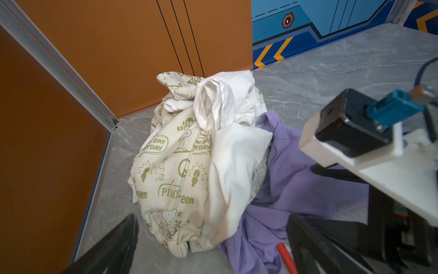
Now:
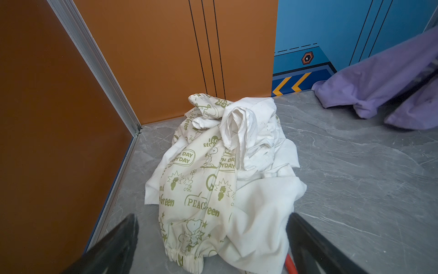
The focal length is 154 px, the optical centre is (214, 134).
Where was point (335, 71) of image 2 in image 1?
[317, 33]
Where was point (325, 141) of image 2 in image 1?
[310, 111]
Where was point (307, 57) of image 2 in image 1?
[287, 19]
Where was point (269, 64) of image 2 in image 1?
[247, 32]
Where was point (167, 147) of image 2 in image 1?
[145, 138]
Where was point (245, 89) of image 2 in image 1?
[224, 64]
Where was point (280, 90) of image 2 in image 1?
[261, 60]
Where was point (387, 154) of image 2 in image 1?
hidden
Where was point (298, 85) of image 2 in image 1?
[280, 53]
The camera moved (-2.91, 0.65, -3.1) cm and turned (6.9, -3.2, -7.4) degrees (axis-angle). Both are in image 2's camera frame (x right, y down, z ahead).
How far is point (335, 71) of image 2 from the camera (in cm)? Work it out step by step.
In image 1: (317, 33)
Lens distortion: small, but non-square pixels can throw off triangulation
Depth by eye ≈ 64.1 cm
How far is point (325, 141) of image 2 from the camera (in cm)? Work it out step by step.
In image 1: (310, 111)
Lens distortion: small
Corrected for the turn = (310, 111) rotated by (-6.9, 3.2, 7.4) degrees = (323, 143)
Shift in x = 323 - 325 = -2 px, too small to triangulate
Depth by eye ≈ 43.1 cm
